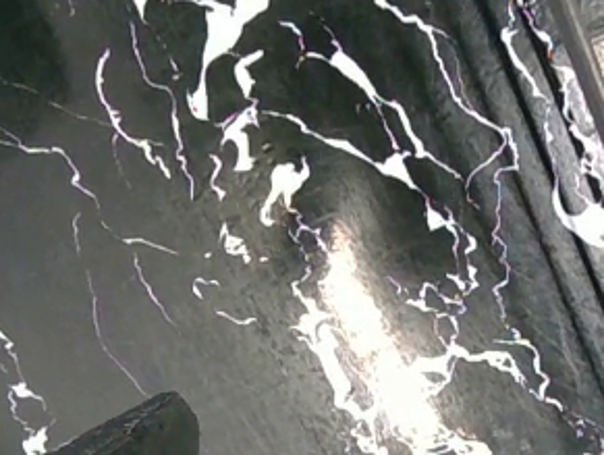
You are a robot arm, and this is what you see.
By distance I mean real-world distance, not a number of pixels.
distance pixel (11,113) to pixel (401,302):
13.2 cm
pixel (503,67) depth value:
24.3 cm
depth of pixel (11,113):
26.6 cm
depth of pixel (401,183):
25.3 cm
